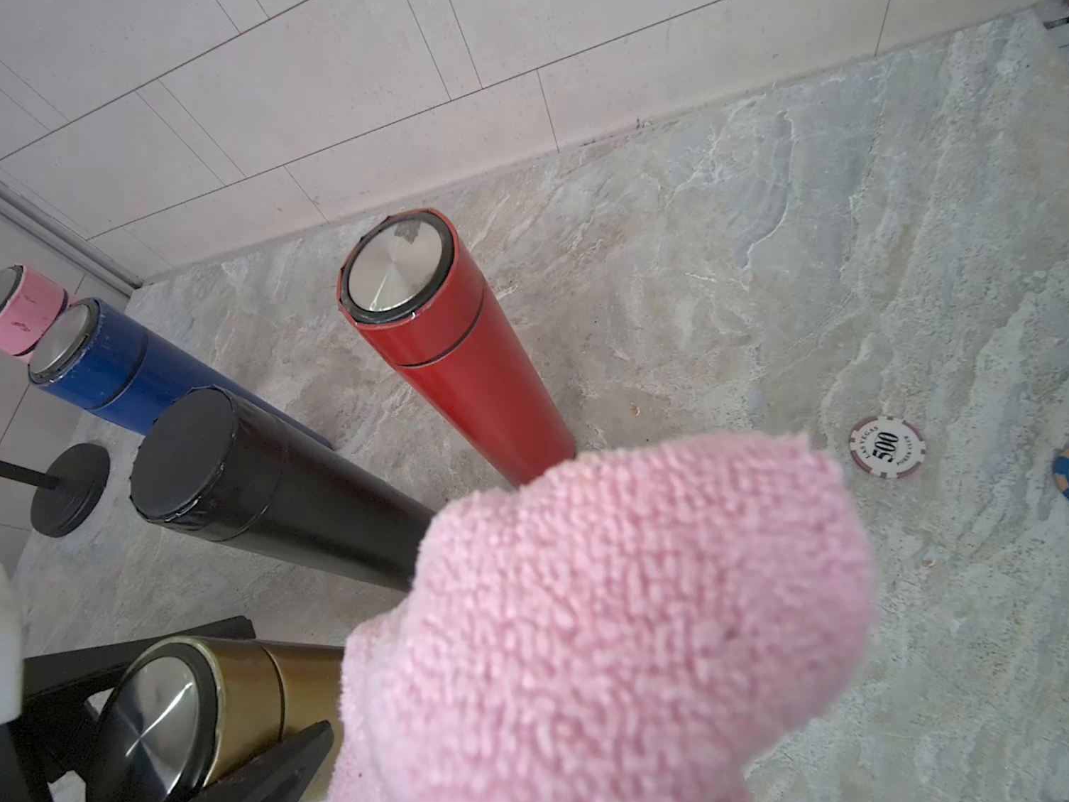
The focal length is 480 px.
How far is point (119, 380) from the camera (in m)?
0.316
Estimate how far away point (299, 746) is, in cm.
19.9
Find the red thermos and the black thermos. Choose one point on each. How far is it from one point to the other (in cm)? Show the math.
Red thermos: pixel (456, 359), depth ~ 23.1 cm
Black thermos: pixel (265, 491), depth ~ 22.4 cm
Difference in the image plane ~ 10.6 cm
Depth difference = 23.1 - 22.4 = 0.7 cm
Straight-line distance = sqrt(difference in the image plane**2 + depth difference**2) = sqrt(10.6**2 + 0.7**2) = 10.6 cm
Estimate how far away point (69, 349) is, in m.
0.299
